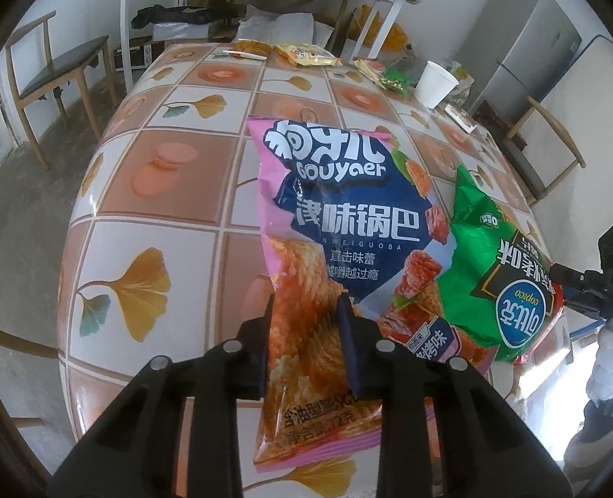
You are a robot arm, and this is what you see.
Prompt: If you stretched a string from the spot at pixel x=334, y=365 straight to the spot at pixel x=393, y=299, how long would it be? I need it in m. Answer in a sentence.
Response: As the crow flies, the spot at pixel x=334, y=365 to the spot at pixel x=393, y=299 is 0.058 m.

Prompt: Camera distance of the spot at pixel x=197, y=196? I need it in m. Answer in a sentence.
Response: The scene depth at the spot at pixel x=197, y=196 is 0.152 m.

Prompt: Give me the depth of the tabletop at x=157, y=179. I need it in m. Answer in a sentence. Answer 'n/a' if you can't see it.
Response: The camera is separated from the tabletop at x=157, y=179 by 0.149 m.

Prompt: Find the white paper cup and give the pixel. Answer 'n/a' if you can't see it.
Response: x=435, y=84

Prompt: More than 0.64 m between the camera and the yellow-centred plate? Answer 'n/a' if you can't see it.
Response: n/a

Prompt: Find a green wrapper and give the pixel. Answer 'n/a' if you can't see it.
Response: x=394, y=80

